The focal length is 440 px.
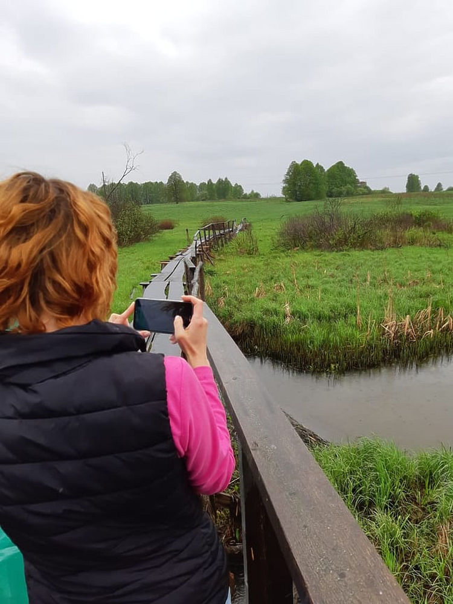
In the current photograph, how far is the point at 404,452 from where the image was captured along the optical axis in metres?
4.99

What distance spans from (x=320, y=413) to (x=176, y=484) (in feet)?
20.9

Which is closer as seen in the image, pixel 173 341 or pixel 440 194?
pixel 173 341

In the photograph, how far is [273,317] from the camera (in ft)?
31.7

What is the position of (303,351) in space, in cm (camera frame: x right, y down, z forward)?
(151, 98, 870)

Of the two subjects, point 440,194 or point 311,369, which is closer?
point 311,369

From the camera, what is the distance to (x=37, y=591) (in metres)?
1.14

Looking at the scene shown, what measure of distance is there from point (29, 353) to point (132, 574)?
58 cm

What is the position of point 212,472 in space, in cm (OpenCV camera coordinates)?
(-3, 41, 106)

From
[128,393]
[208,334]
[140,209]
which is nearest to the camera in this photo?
[128,393]

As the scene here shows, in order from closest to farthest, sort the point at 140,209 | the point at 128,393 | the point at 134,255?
the point at 128,393, the point at 134,255, the point at 140,209

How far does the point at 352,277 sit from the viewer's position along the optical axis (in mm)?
14055

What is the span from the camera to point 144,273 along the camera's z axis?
12.7m

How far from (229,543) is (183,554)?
2.01 m

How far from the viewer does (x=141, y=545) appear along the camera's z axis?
104cm

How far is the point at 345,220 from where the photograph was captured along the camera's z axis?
24.1 m

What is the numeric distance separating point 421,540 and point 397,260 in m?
15.8

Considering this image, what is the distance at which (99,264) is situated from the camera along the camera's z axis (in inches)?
39.6

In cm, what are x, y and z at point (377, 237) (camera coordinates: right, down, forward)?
(793, -342, 2334)

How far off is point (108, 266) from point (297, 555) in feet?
2.46

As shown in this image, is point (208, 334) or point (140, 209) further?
point (140, 209)

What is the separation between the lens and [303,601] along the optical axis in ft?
2.85

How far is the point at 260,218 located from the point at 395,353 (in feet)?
143
